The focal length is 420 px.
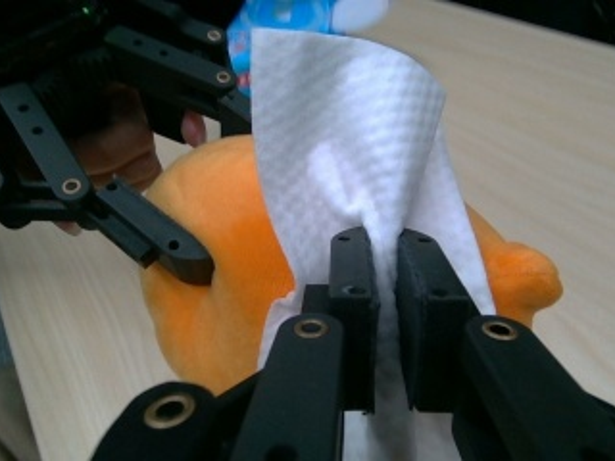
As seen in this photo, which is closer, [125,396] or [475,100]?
[125,396]

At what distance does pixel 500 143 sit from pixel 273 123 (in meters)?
0.294

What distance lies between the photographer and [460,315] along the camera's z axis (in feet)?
0.234

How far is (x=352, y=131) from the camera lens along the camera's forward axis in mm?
103

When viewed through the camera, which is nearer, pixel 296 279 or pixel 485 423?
pixel 485 423

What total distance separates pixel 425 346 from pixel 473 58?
456 millimetres

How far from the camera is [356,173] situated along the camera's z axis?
105mm

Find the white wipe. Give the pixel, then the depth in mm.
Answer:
(354, 145), 104 mm

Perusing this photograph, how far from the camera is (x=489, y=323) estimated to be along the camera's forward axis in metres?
0.067

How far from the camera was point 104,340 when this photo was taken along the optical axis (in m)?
0.262

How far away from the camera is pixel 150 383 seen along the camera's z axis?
0.238m

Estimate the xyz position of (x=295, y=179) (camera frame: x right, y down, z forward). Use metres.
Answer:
(-0.003, -0.013, 0.107)

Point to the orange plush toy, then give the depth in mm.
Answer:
(220,267), 124 mm

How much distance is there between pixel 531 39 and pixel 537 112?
0.517 ft

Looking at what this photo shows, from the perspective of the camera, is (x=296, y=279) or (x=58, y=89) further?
(x=58, y=89)

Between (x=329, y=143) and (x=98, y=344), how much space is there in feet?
0.729

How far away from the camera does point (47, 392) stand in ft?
0.800

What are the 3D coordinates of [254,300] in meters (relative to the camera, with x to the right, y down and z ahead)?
(-0.013, 0.018, 0.108)

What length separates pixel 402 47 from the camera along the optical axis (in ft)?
1.591
